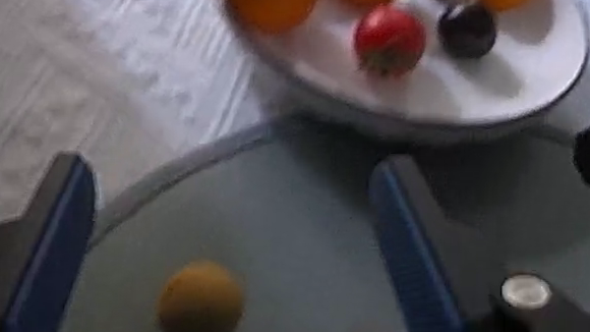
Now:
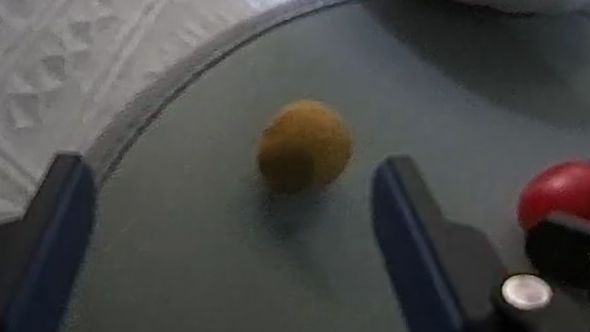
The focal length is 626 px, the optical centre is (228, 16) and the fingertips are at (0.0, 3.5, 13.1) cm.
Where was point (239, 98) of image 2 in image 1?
[150, 251]
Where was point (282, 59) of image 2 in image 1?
[195, 209]
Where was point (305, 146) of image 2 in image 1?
[198, 309]
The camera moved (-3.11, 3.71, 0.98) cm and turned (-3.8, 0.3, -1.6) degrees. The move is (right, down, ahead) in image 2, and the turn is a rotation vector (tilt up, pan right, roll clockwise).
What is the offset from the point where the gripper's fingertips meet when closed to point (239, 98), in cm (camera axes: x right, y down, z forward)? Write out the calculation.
In image 1: (150, 251)
Lens distortion: too large to triangulate
Depth by eye ≈ 18.8 cm
Right of the camera = (x − centre x) × depth / focal length = (239 − 228) × 18.8 / 626 = 0.3 cm
Down from the camera = (y − centre y) × depth / focal length = (98 − 16) × 18.8 / 626 = 2.5 cm
From the fingertips = (right, down, depth) − fingertips = (0.3, 2.5, 18.8) − (0.0, 3.5, 13.1) = (0.3, -1.0, 5.7) cm
Between the fingers? no
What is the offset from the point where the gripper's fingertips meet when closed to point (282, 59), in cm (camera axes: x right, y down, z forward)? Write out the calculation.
In image 1: (195, 209)
Lens distortion: small
Without the rotation = (195, 209) rotated by (3.8, -0.3, 1.6) degrees = (188, 163)
Disparity in y = 163 − 59 = 104 px
Pixels from centre = 163 − 16 = 147 px
Depth = (focal length × move down − pixels from centre × move ahead) / disparity = (626 × 3.71 − 147 × 0.98) / 104 = (2322.46 − 144.06) / 104 = 2178.4 / 104 = 20.9 cm
Right of the camera = (x − centre x) × depth / focal length = (282 − 228) × 20.9 / 626 = 1.8 cm
Down from the camera = (y − centre y) × depth / focal length = (59 − 16) × 20.9 / 626 = 1.4 cm
From the fingertips = (right, down, depth) − fingertips = (1.8, 1.4, 20.9) − (0.0, 3.5, 13.1) = (1.8, -2.1, 7.8) cm
Between the fingers? no
